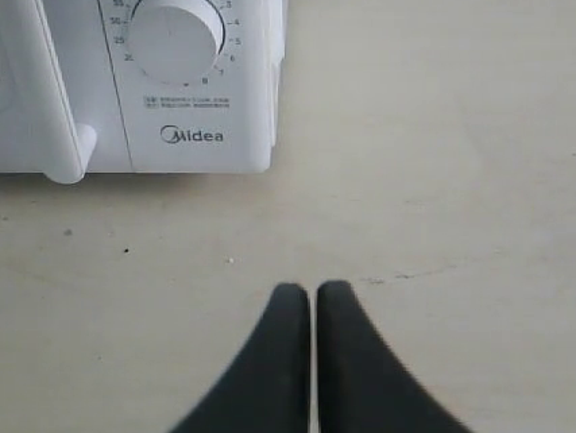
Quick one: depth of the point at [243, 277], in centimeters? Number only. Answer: 35.8
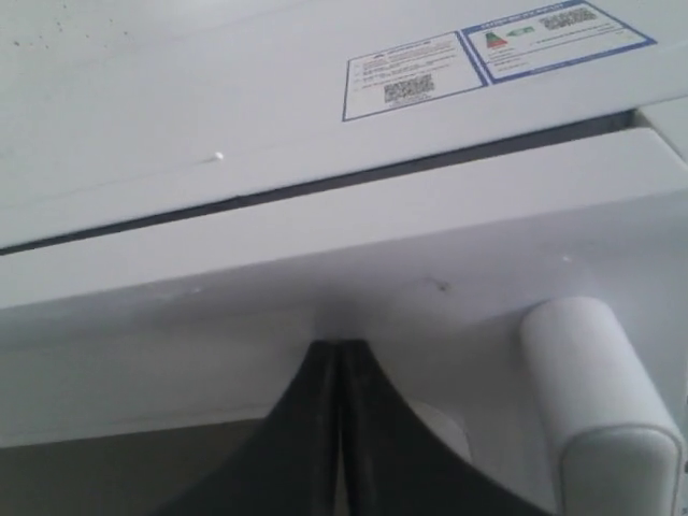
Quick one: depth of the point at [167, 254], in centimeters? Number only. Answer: 12.5
